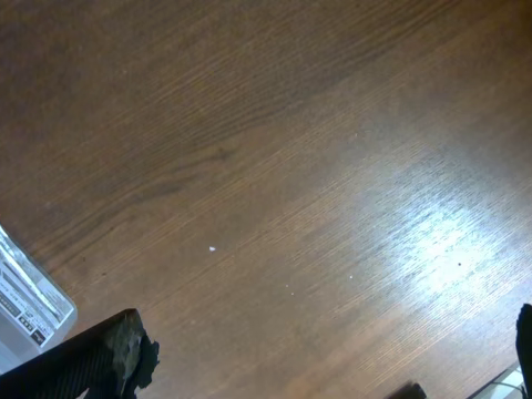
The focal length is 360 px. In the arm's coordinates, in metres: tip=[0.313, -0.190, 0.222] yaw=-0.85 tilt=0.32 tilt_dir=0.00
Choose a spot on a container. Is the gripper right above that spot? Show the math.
Container: at (21, 310)
Going straight down, the gripper lands at: (263, 189)
Offset right in the picture ~ -0.170 m
Offset up in the picture ~ -0.069 m
Picture right, in the arm's axes = (cos(yaw), sin(yaw)) = (cos(-0.85), sin(-0.85)) = (0.660, -0.751)
Picture up, in the arm's axes = (-sin(yaw), cos(yaw)) = (0.751, 0.660)
Move = offset right * picture right + offset up * picture up = -0.170 * (0.660, -0.751) + (-0.069) * (0.751, 0.660) = (-0.164, 0.082) m
Target = tip + move = (0.313, -0.190) + (-0.164, 0.082) = (0.149, -0.108) m
Distance to move = sqrt((-0.164)**2 + 0.082**2) = 0.183 m
Lined up (within 0.02 m)? 0.183 >= 0.02, so no
